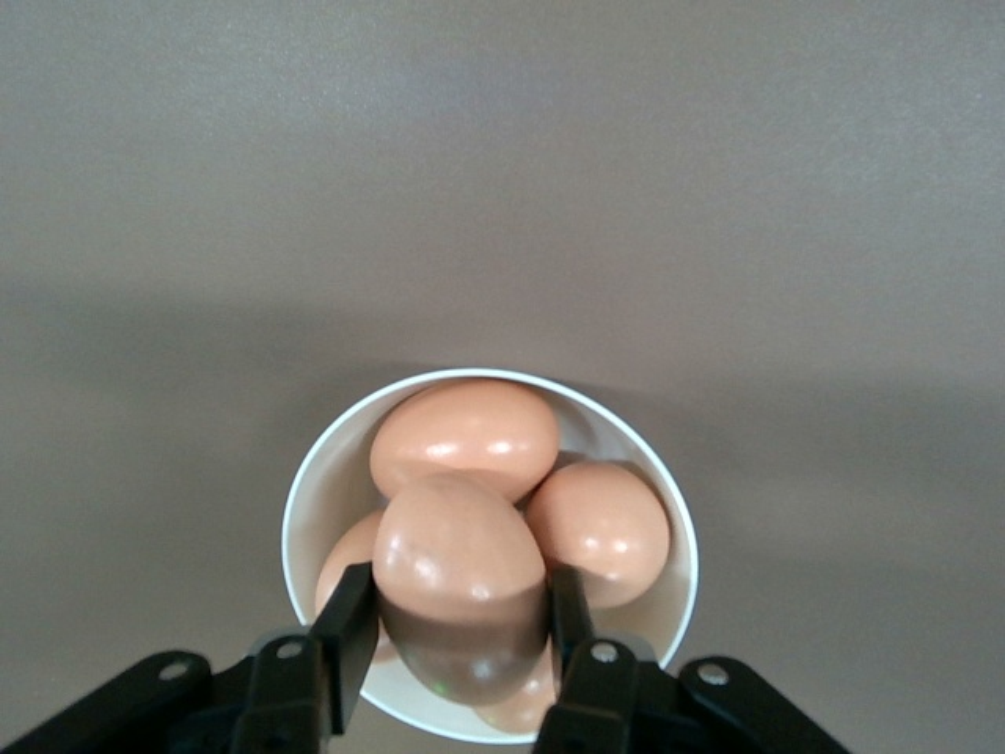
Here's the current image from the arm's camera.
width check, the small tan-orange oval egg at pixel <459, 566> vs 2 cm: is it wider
Yes
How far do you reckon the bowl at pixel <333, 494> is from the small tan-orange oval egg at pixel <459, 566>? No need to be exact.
About 6 cm.
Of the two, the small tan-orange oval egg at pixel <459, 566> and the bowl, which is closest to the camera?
The small tan-orange oval egg is closer.
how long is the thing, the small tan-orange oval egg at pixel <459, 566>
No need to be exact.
Roughly 6 cm at its longest.
